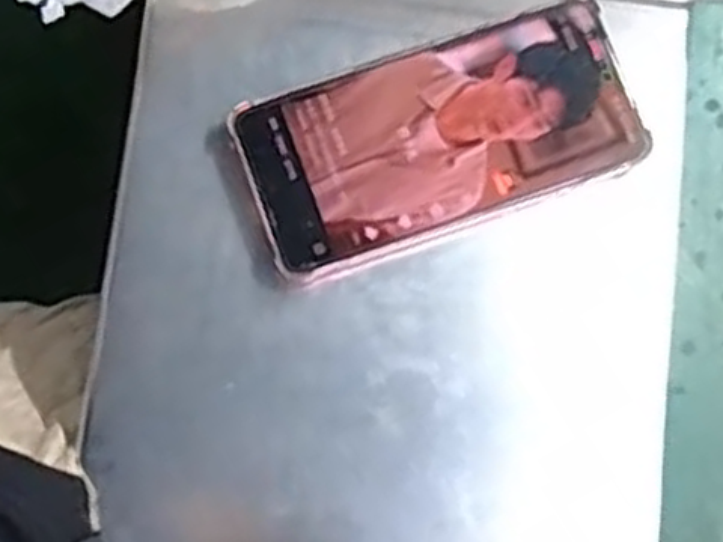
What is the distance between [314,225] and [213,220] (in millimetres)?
47

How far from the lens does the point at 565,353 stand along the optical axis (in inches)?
17.32

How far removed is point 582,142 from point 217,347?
0.17 m

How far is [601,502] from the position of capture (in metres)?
0.43

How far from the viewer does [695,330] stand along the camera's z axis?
0.47 meters

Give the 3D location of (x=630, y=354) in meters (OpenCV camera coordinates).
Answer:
(0.112, 0.035, 0.444)

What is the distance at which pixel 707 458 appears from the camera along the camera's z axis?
1.504ft

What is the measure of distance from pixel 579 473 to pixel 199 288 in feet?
0.57

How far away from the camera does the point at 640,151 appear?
444 mm

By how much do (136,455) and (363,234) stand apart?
5.08 inches

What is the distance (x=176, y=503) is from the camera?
0.42 metres

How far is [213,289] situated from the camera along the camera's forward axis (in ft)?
1.43

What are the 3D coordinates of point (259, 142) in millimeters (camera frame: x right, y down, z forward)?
(-42, -53, 431)

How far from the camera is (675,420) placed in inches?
18.20

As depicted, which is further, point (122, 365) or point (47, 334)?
point (47, 334)

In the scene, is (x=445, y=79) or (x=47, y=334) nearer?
(x=445, y=79)

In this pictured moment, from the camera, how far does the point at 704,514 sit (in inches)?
17.84

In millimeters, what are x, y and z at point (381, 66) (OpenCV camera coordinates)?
(8, -85, 441)

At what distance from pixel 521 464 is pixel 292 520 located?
0.313 ft

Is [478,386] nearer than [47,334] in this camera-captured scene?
Yes

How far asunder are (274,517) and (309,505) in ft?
0.05
